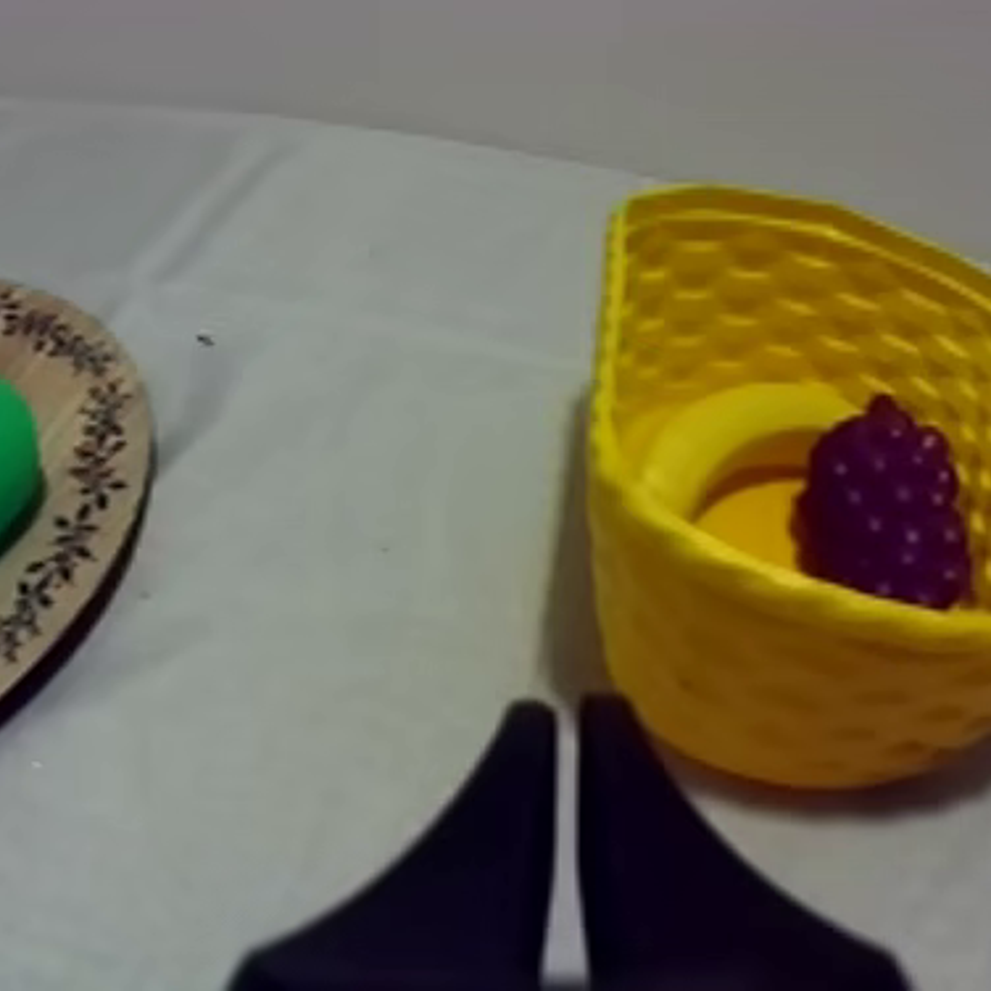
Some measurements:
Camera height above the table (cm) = 27.2
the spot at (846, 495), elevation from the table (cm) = 3.6
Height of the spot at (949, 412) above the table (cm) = 4.3
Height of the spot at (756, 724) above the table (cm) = 4.3
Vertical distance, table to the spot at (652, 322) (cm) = 5.1
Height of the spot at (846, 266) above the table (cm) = 8.0
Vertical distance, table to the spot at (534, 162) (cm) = 0.0
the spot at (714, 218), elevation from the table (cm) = 9.4
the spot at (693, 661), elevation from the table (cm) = 6.0
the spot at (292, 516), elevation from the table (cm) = 0.0
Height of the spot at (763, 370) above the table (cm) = 2.9
